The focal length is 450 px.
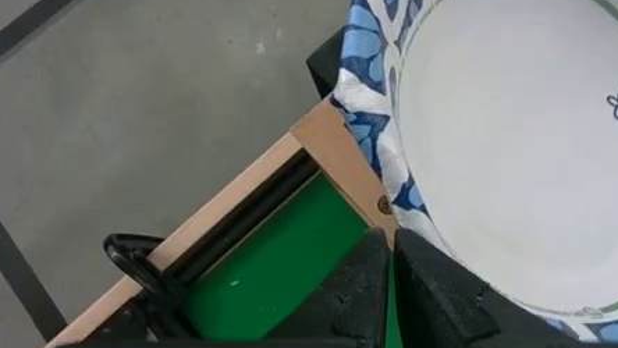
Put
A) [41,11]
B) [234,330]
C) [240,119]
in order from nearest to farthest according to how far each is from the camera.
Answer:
[234,330], [240,119], [41,11]

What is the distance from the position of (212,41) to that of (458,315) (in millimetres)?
1398

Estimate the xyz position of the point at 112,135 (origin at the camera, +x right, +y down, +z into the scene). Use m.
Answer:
(-0.570, -0.112, 1.365)

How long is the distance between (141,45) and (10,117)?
1.483ft

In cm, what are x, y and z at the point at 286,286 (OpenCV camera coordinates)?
(-1.8, 9.1, 36.9)

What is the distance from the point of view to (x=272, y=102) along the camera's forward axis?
129.9cm

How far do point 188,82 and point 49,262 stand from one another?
0.641 metres

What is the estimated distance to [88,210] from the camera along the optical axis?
134.0 centimetres

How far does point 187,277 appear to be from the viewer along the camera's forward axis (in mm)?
383

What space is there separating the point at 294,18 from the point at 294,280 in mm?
1105

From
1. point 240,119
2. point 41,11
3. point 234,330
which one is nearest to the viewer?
point 234,330

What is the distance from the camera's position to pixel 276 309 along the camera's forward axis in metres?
0.368

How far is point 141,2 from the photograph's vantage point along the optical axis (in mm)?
1426

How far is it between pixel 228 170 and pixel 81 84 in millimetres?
544

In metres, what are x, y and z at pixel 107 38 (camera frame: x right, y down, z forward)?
(-0.610, -0.415, 1.424)

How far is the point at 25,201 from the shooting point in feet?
4.520

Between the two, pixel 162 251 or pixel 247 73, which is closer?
pixel 162 251

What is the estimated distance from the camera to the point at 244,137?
1.295 meters

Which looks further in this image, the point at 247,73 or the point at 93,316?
the point at 247,73

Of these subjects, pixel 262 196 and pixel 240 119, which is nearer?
pixel 262 196

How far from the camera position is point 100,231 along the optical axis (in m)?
1.323

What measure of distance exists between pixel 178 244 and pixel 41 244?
1174 millimetres

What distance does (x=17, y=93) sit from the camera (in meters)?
1.444
